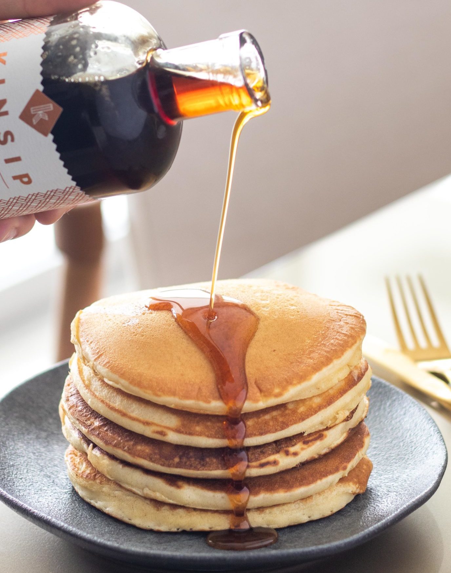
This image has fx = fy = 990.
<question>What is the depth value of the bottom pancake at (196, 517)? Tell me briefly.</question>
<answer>It's about 36.0 cm away.</answer>
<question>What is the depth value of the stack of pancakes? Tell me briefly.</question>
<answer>It's about 36.3 cm away.</answer>
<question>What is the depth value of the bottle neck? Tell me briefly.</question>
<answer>It's about 35.5 cm away.</answer>
